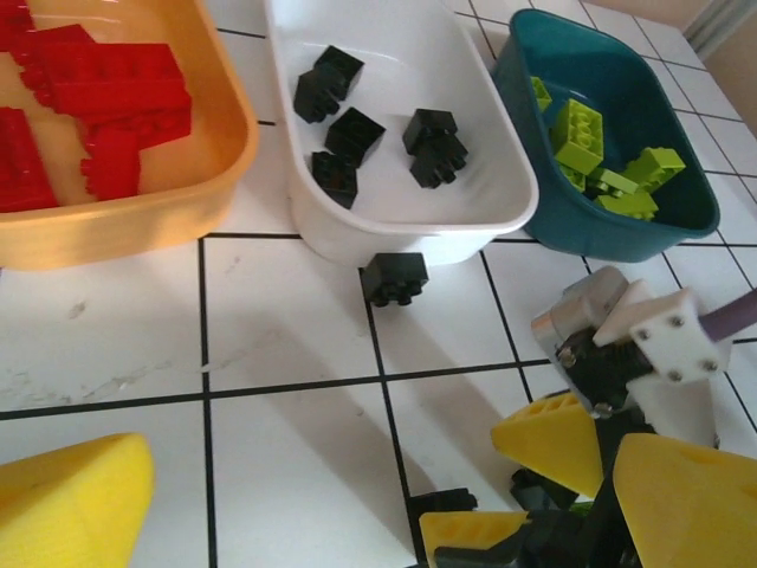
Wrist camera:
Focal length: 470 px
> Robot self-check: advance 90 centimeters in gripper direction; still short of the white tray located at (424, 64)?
No.
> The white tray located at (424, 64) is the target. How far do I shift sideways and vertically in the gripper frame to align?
It's 1.5 inches to the right and 2.6 inches up in the gripper's frame.
